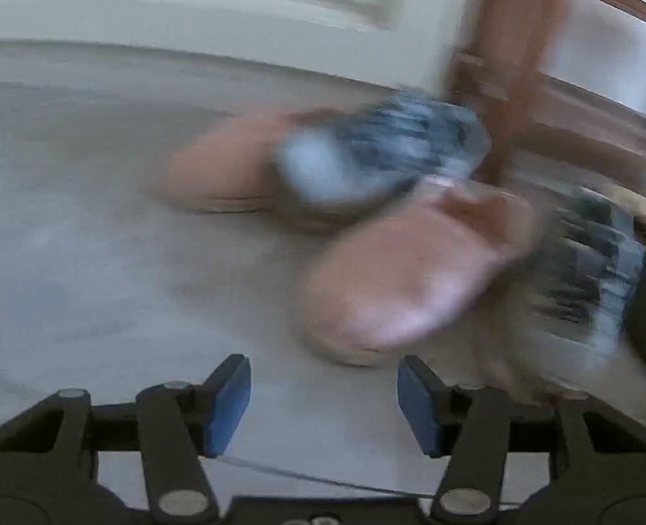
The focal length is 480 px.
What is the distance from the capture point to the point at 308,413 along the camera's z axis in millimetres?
277

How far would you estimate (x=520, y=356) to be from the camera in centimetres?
28.8

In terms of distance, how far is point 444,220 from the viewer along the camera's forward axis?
361 millimetres

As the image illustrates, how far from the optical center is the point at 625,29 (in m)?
0.686

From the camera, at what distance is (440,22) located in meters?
0.430

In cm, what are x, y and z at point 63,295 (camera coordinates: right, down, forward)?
(-18.7, 2.5, 30.2)

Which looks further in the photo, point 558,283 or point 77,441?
point 558,283

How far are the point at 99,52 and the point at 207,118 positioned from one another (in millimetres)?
165

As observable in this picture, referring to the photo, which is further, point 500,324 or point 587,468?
point 500,324

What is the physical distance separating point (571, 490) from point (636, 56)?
986 millimetres

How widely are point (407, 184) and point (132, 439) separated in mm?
344

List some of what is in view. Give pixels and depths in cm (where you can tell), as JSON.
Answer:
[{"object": "grey floor", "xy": [47, 200]}, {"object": "blue-grey patterned sneaker", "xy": [380, 155], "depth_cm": 37.7}, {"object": "wooden rack", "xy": [534, 37], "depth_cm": 41.0}]

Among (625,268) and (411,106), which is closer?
(625,268)

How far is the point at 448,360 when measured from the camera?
12.52 inches

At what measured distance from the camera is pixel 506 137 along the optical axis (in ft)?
1.591

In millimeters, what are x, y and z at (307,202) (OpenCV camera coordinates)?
(-12, -45, 357)

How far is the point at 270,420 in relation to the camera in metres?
0.270

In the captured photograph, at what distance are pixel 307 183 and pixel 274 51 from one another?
0.211m
